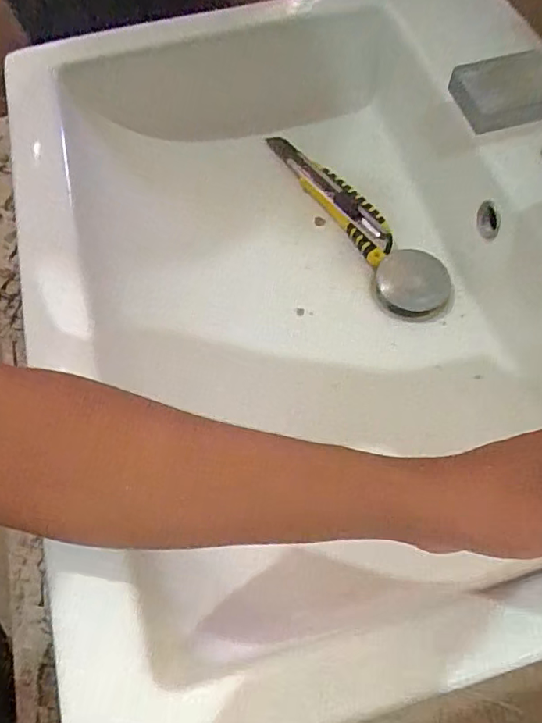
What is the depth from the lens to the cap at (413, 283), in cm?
48.6
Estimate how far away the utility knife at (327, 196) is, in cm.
52.4
